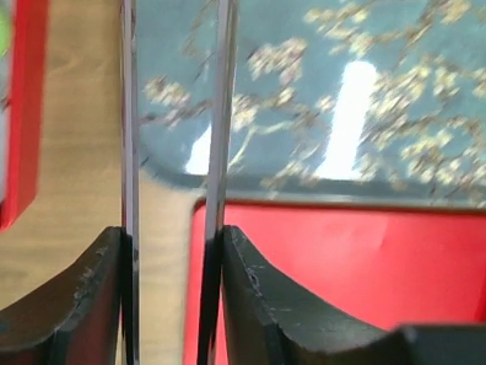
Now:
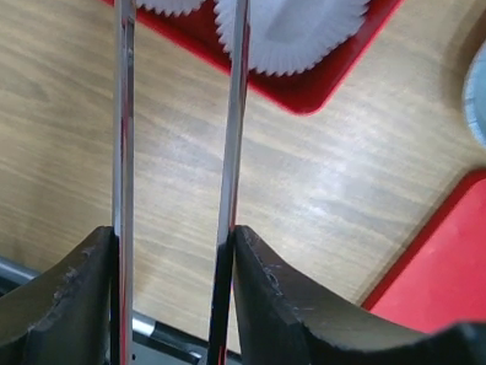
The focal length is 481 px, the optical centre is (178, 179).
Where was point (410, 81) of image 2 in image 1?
[109, 163]
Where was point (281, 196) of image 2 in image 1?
hidden
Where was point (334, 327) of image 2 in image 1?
on the gripper
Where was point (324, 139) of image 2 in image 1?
[77, 225]
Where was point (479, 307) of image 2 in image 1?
hidden
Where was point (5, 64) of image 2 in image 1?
out of view
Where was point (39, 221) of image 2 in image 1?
out of view
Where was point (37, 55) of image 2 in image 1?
out of view
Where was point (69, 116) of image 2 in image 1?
out of view
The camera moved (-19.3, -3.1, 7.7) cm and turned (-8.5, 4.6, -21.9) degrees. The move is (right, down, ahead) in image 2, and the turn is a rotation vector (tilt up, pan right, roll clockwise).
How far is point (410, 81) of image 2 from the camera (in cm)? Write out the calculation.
In image 1: (109, 163)
Lens distortion: small
Corrected for the turn = (109, 163) rotated by (8.5, -4.6, 21.9) degrees = (93, 59)
Disparity in x = 93 - 410 = -317 px
Pixels from centre = 93 - 178 = -85 px
Depth = (focal length · move right - pixels from centre · move ahead) / disparity = (481 · (-19.3) - (-85) · 7.7) / (-317) = (-9283.3 - (-654.5)) / (-317) = -8628.8 / (-317) = 27.2 cm
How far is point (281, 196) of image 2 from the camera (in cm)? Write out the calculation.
In image 1: hidden, so can't triangulate
Depth by eye ≈ 30.5 cm
